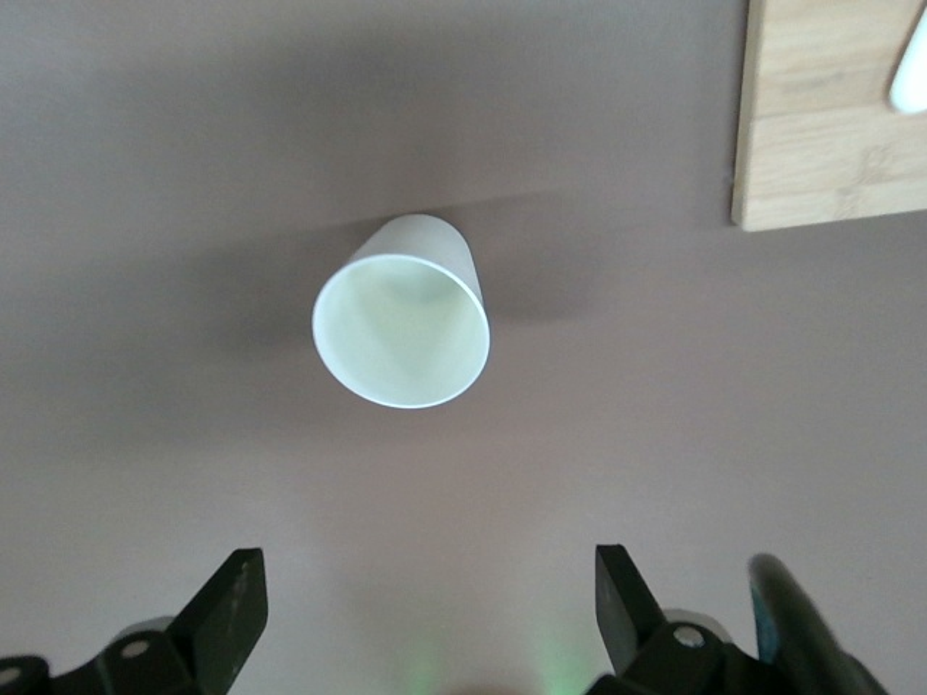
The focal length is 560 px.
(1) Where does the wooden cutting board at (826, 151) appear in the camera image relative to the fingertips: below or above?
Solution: Above.
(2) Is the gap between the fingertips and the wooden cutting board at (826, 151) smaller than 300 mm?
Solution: Yes.
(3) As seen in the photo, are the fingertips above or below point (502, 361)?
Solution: Below.
